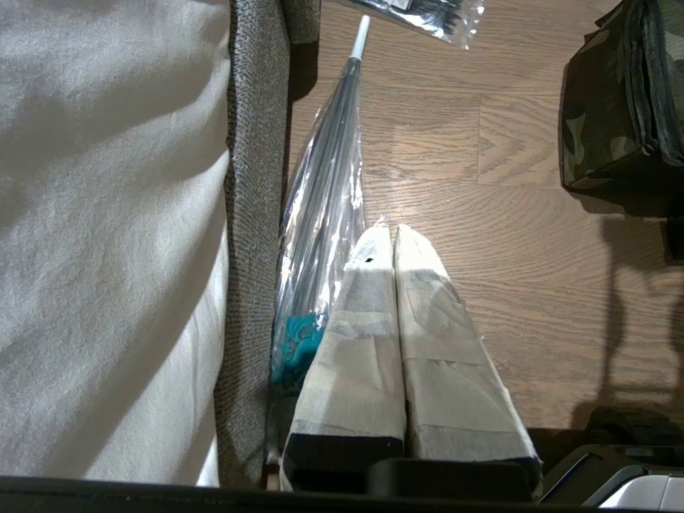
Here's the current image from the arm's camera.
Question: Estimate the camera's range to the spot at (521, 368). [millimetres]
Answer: 615 millimeters

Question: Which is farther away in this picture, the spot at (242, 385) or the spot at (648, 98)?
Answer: the spot at (648, 98)

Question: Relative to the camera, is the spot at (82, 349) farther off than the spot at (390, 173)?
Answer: nope

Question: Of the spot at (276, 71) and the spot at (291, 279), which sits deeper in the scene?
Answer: the spot at (291, 279)

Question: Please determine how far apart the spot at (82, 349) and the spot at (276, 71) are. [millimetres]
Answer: 362 millimeters

